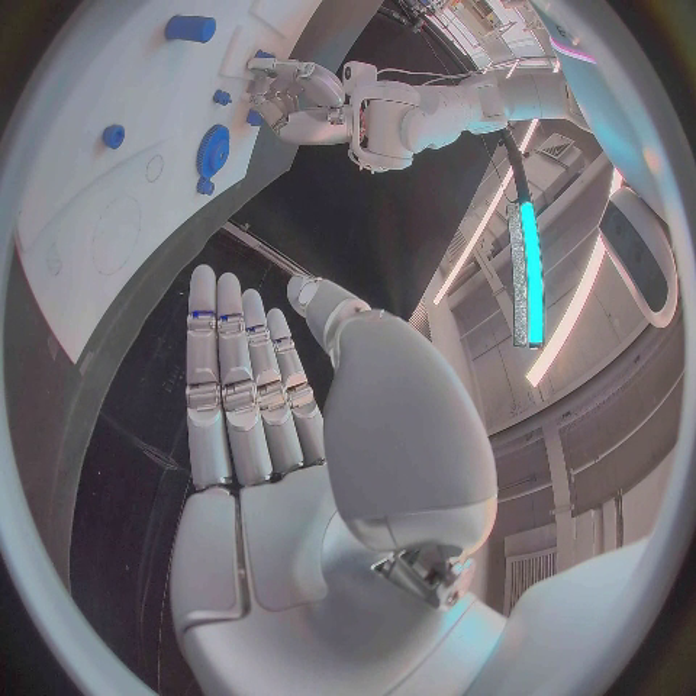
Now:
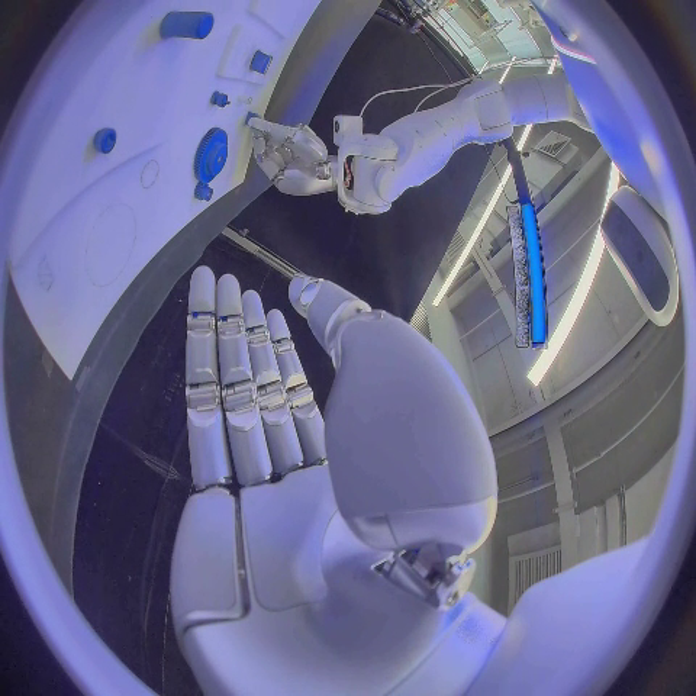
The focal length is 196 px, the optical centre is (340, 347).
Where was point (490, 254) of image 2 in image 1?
[492, 254]
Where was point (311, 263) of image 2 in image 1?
[311, 259]
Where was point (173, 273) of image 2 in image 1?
[175, 265]
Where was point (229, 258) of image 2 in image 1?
[230, 253]
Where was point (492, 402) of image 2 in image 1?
[491, 402]
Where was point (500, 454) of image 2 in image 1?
[499, 455]
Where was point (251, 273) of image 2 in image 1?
[252, 268]
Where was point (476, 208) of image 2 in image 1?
[477, 207]
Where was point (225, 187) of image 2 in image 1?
[226, 182]
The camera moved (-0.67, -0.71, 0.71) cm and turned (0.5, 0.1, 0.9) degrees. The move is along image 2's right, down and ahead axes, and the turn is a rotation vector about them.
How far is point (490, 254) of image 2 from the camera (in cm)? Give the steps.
In image 1: (492, 254)
Lens distortion: too large to triangulate
Depth by eye ≈ 242.0 cm
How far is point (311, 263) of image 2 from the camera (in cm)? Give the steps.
In image 1: (311, 259)
Lens distortion: too large to triangulate
Depth by eye ≈ 113.5 cm
